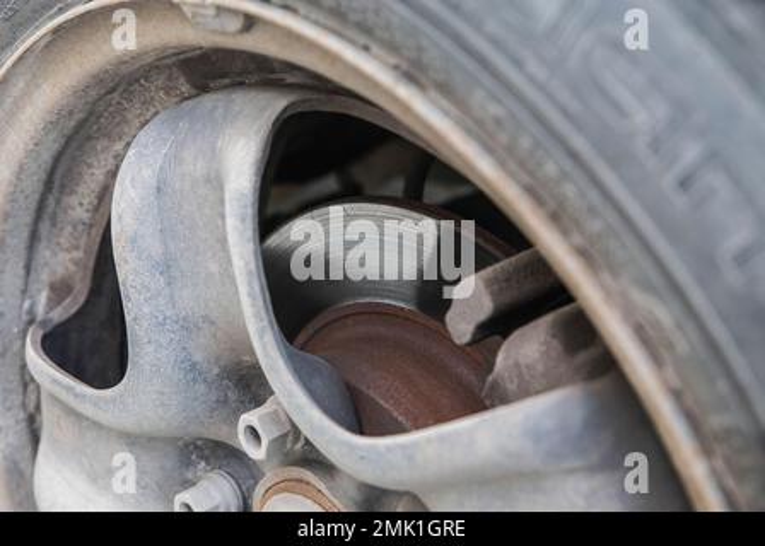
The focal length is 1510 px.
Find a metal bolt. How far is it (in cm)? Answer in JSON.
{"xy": [210, 495], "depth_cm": 64.1}
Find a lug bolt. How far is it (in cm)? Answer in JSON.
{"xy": [267, 432], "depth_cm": 60.7}
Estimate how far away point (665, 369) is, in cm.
48.0
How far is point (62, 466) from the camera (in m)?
0.689
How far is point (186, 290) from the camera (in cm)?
63.2
